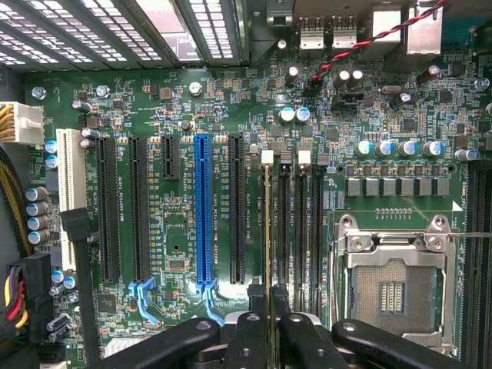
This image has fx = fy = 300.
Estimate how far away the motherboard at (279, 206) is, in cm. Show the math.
True size ≈ 26.5 cm
Opposite edges: (45, 213), (466, 201)
Apparent size = √((466 − 45)² + (213 − 201)²) = 421 px
Depth = focal length × true size / apparent size = 300 × 26.5 / 421 = 18.9 cm
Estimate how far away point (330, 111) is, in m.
0.18
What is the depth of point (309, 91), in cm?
17.6
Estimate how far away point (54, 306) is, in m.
0.20
